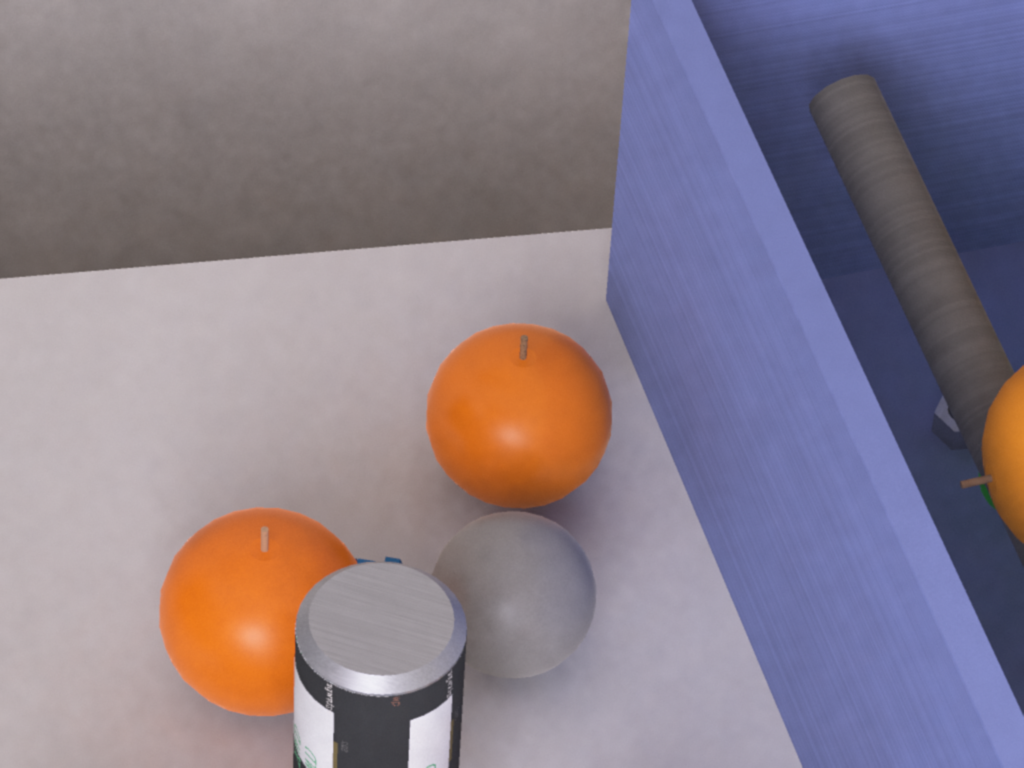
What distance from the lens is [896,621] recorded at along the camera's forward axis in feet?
4.755

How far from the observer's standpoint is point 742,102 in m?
1.651

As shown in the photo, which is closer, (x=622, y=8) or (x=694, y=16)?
(x=694, y=16)

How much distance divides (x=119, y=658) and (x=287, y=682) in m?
0.079

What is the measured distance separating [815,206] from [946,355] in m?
0.150

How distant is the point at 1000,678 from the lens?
1395 millimetres

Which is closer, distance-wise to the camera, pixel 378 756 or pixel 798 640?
pixel 378 756

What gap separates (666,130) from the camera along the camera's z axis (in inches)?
63.08

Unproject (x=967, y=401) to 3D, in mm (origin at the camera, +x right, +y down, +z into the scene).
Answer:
(152, 6, 1562)

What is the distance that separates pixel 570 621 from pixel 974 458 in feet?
0.478

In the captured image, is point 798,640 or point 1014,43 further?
point 1014,43

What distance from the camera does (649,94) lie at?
1.615 m

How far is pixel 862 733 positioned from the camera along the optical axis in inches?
59.36

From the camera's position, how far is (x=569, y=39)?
6.552ft

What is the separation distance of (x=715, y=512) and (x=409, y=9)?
1.342 ft

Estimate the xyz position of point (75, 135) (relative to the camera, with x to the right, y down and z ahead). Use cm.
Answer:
(-18.6, -10.6, 199.3)

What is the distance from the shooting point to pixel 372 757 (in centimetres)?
145.5
